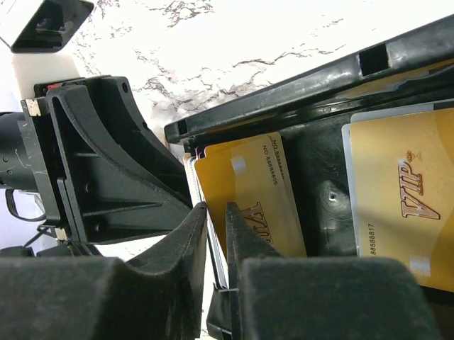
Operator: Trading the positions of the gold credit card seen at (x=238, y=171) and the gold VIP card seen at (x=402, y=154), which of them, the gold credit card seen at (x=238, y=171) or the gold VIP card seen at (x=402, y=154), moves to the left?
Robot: the gold VIP card
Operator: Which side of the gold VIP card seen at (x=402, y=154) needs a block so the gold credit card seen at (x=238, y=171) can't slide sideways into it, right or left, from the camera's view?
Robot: left
